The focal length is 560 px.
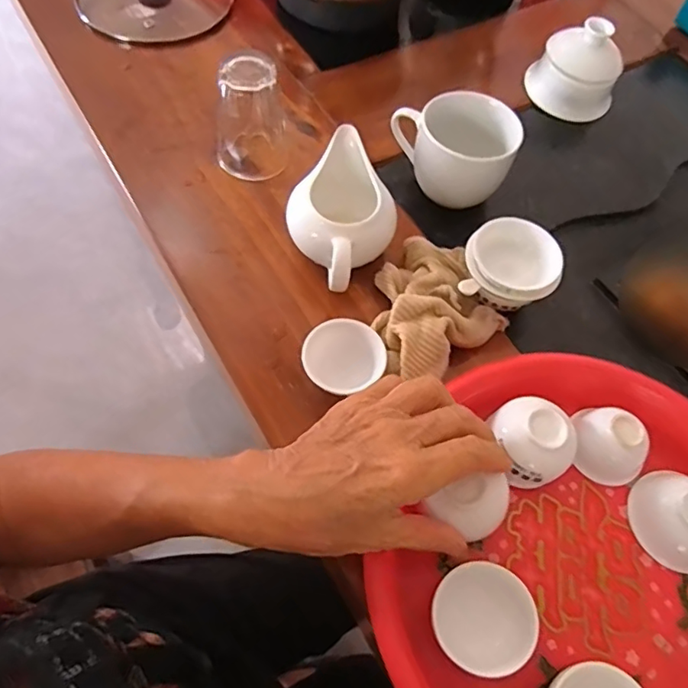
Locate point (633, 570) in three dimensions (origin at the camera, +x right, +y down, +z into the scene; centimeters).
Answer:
(17.5, 13.7, 33.4)

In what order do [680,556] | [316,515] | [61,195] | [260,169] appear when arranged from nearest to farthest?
[316,515]
[680,556]
[260,169]
[61,195]

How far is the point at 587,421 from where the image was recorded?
1.182 ft

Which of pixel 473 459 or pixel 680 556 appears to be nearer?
pixel 473 459

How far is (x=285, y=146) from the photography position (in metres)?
0.477

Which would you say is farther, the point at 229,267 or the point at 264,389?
the point at 229,267

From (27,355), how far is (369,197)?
3.269ft

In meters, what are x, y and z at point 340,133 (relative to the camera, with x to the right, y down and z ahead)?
(-0.003, -0.154, 0.411)

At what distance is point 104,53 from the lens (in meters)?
0.543

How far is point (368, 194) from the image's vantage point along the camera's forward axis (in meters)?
0.427

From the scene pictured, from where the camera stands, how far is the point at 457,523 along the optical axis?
29.9 centimetres

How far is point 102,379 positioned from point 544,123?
37.29 inches

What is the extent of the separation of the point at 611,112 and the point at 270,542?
0.525 meters

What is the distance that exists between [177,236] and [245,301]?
0.081m

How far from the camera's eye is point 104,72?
52.6 cm

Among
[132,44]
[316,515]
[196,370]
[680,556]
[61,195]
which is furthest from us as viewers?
[61,195]

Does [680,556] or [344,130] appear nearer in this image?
[680,556]

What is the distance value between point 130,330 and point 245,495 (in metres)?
1.019

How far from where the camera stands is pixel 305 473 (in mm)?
269

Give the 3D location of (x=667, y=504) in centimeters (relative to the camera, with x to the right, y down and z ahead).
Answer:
(19.6, 9.7, 33.4)

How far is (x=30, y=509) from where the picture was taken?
0.286m

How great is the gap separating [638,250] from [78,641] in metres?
0.505

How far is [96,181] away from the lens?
56.80 inches
